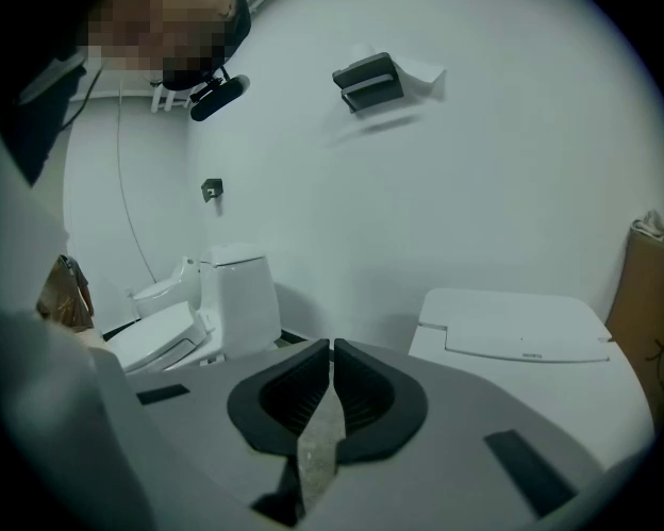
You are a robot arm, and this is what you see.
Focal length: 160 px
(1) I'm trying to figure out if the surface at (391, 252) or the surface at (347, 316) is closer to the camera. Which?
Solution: the surface at (391, 252)
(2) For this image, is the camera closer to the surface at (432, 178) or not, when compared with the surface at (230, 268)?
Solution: yes
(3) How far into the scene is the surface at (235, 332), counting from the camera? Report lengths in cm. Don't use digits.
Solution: forty-one centimetres
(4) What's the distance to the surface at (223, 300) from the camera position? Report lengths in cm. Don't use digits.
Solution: thirty-nine centimetres
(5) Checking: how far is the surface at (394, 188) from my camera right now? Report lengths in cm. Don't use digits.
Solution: thirty-nine centimetres
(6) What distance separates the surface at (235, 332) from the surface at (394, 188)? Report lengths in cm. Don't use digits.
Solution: sixty centimetres
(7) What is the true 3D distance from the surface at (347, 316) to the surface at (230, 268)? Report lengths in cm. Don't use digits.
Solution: forty-four centimetres
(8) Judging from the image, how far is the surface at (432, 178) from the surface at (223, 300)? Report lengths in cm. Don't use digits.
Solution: sixty-three centimetres
